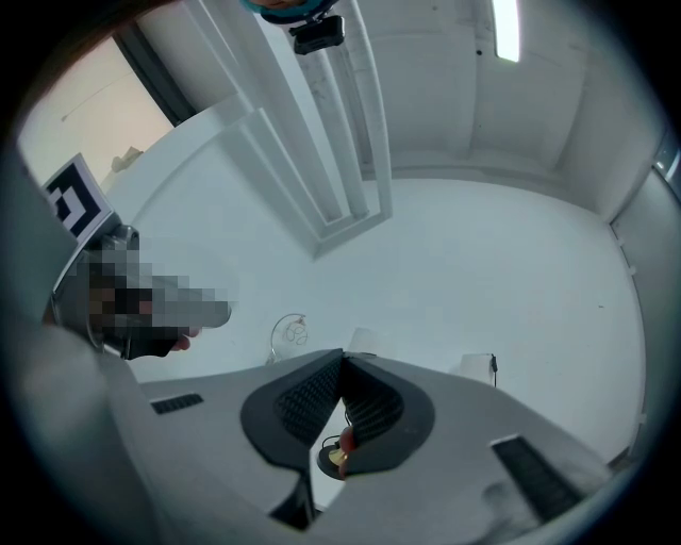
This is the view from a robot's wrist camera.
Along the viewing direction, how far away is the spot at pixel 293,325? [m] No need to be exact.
0.74
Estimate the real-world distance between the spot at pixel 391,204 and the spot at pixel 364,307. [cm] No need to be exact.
75
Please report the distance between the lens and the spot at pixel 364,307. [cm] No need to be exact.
92
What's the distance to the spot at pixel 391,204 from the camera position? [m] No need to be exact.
1.09
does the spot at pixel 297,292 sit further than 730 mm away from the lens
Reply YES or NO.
YES
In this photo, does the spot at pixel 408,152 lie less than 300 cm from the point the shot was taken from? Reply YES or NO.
YES
